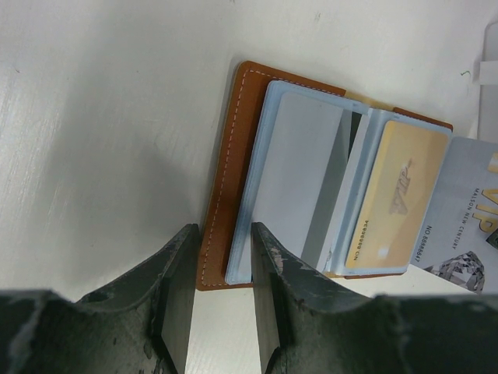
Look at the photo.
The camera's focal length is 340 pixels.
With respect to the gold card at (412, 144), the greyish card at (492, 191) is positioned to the right in the frame.
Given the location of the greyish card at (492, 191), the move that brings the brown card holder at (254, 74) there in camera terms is 0.134 metres to the right, 0.047 metres down and 0.048 metres forward.
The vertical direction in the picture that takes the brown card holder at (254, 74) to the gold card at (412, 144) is down.
